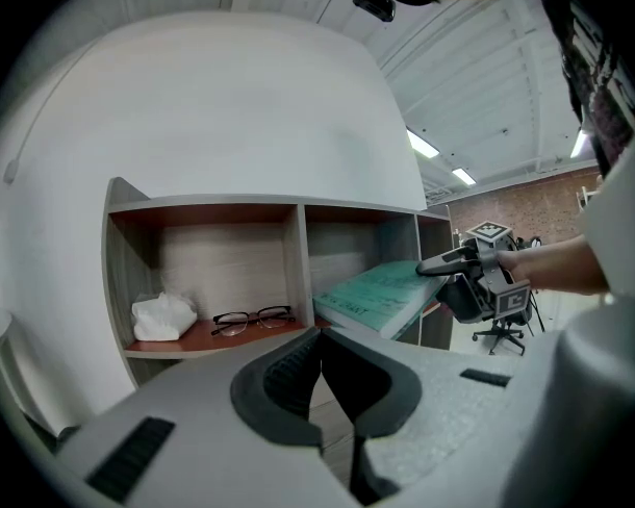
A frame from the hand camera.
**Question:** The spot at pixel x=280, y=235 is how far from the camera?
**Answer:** 35.5 cm

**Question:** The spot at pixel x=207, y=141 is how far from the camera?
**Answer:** 28.1 cm

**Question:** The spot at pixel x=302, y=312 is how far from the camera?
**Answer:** 25.6 cm

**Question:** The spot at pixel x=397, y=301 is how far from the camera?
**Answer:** 20.3 cm

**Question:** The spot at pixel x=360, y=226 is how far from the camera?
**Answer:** 45.0 cm

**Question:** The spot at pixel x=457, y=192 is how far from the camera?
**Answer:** 359.0 cm

